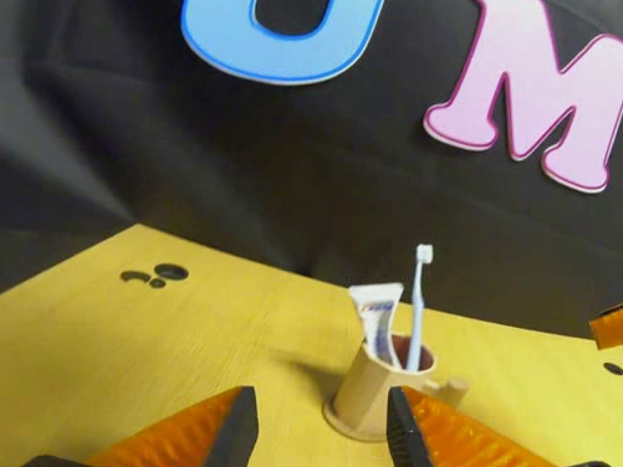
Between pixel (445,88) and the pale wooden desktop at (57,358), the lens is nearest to the pale wooden desktop at (57,358).
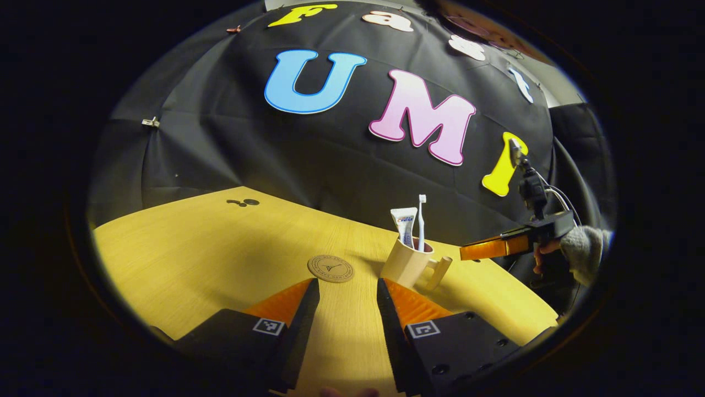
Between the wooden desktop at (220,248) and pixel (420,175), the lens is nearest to the wooden desktop at (220,248).
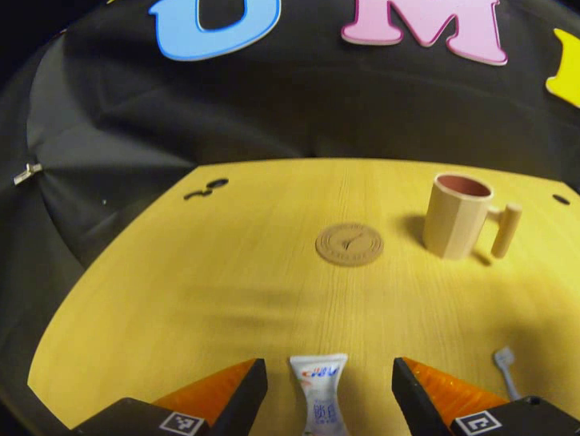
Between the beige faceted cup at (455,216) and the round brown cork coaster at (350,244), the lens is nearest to the beige faceted cup.
